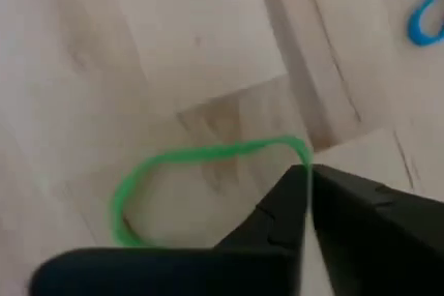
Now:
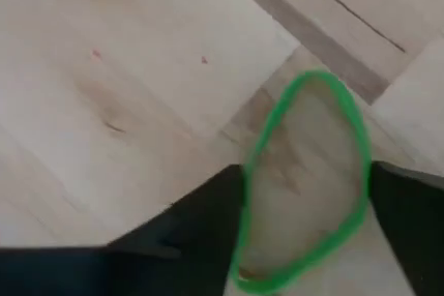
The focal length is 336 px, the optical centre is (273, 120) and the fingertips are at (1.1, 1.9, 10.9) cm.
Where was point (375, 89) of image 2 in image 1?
[324, 142]
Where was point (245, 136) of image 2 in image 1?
[201, 130]
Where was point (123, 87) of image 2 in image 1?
[106, 29]
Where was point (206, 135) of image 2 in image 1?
[165, 112]
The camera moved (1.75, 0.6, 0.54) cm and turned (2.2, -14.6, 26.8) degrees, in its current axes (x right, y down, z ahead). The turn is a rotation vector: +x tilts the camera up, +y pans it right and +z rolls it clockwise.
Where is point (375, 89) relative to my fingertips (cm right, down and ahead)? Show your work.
Same point in image 1: (324, 142)
Lens distortion: small
Corrected for the turn = (324, 142) rotated by (-2.2, 14.6, -26.8) degrees = (422, 109)
Disparity in x = 422 - 375 = 47 px
Pixels from centre = 422 - 273 = 149 px
Depth = (focal length · move right - pixels from centre · move ahead) / disparity = (336 · 1.75 - 149 · 0.54) / 47 = (588 - 80.46) / 47 = 507.54 / 47 = 10.8 cm
Right of the camera = (x - centre x) · depth / focal length = (375 - 273) · 10.8 / 336 = 3.3 cm
Down from the camera = (y - centre y) · depth / focal length = (89 - 120) · 10.8 / 336 = -1.0 cm
From the fingertips = (right, down, depth) - fingertips = (3.3, -1.0, 10.8) - (1.1, 1.9, 10.9) = (2.2, -2.9, -0.1) cm
Would the fingertips close on that exact spot? no
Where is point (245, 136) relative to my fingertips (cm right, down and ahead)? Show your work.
Same point in image 1: (201, 130)
Lens distortion: small
Corrected for the turn = (201, 130) rotated by (-2.2, 14.6, -26.8) degrees = (300, 154)
Disparity in x = 300 - 245 = 55 px
Pixels from centre = 300 - 273 = 27 px
Depth = (focal length · move right - pixels from centre · move ahead) / disparity = (336 · 1.75 - 27 · 0.54) / 55 = (588 - 14.58) / 55 = 573.42 / 55 = 10.4 cm
Right of the camera = (x - centre x) · depth / focal length = (245 - 273) · 10.4 / 336 = -0.9 cm
Down from the camera = (y - centre y) · depth / focal length = (136 - 120) · 10.4 / 336 = 0.5 cm
From the fingertips = (right, down, depth) - fingertips = (-0.9, 0.5, 10.4) - (1.1, 1.9, 10.9) = (-2.0, -1.4, -0.5) cm
Would the fingertips close on that exact spot? maybe
